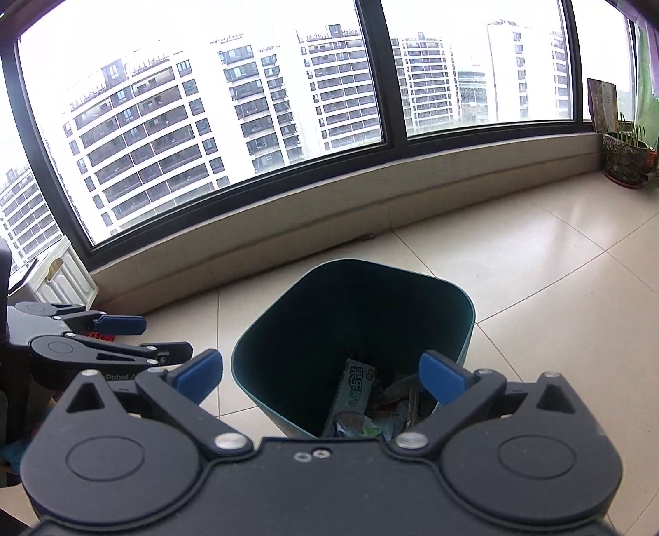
The spot at pixel 71,182 — depth? Reply in plain English.
The spot at pixel 71,182 appears at a camera distance of 57.0 cm.
What distance is there between the spot at pixel 320,150 and the spot at pixel 258,215? Reply in plain English.
The distance of the spot at pixel 320,150 from the spot at pixel 258,215 is about 22.7 cm.
Tell me the distance from the camera to the spot at pixel 441,120. Reply in plain English.
The camera sees the spot at pixel 441,120 at a depth of 72.2 cm.
What's the spatial distance between the spot at pixel 441,120 and the spot at pixel 71,182? Reply in plain English.
The distance of the spot at pixel 441,120 from the spot at pixel 71,182 is about 101.6 cm.
Depth estimate for the spot at pixel 452,410, please. Reply in plain English.
The depth of the spot at pixel 452,410 is 7.0 cm.
Depth estimate for the spot at pixel 320,150, please. Reply in plain English.
From where the picture was taken, the spot at pixel 320,150 is about 73.4 cm away.
Give me the depth of the spot at pixel 254,151. Reply in plain English.
The spot at pixel 254,151 appears at a camera distance of 69.6 cm.
In this picture, how far from the camera is the spot at pixel 348,130? Reply in plain English.
The camera sees the spot at pixel 348,130 at a depth of 71.4 cm.
